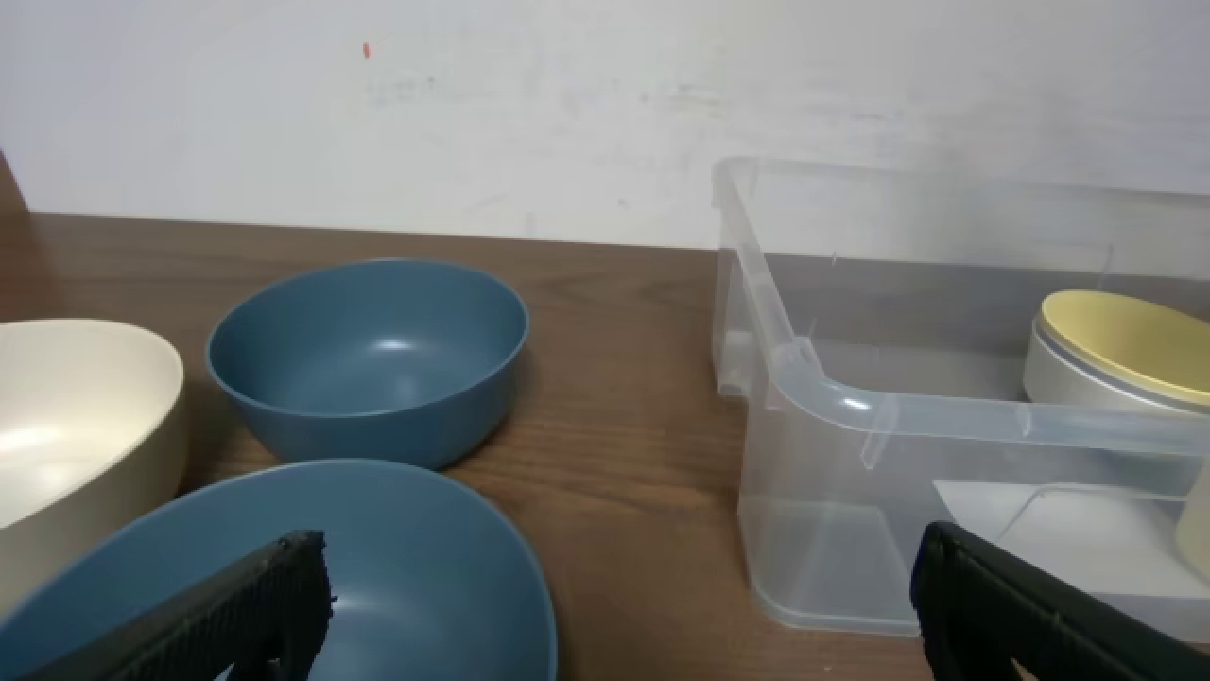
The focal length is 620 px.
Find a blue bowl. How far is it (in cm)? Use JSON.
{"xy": [363, 356], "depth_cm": 40.1}
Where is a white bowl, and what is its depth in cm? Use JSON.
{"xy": [89, 371], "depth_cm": 33.3}
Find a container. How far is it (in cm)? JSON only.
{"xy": [893, 271], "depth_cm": 44.1}
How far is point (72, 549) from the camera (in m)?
0.228
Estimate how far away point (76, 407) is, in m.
0.337
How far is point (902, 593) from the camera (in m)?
0.246
